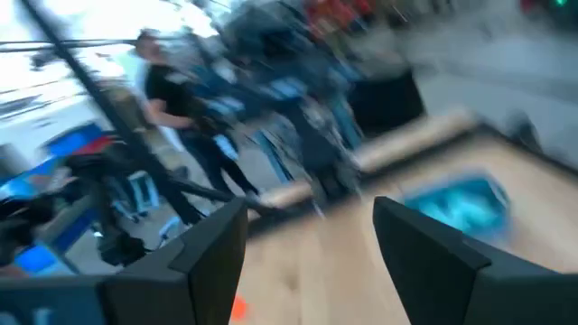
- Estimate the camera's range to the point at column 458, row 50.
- Roughly 359.6cm.
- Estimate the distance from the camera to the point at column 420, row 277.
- Roughly 7.9cm.
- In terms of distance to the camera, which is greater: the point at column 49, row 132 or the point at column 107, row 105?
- The point at column 49, row 132.
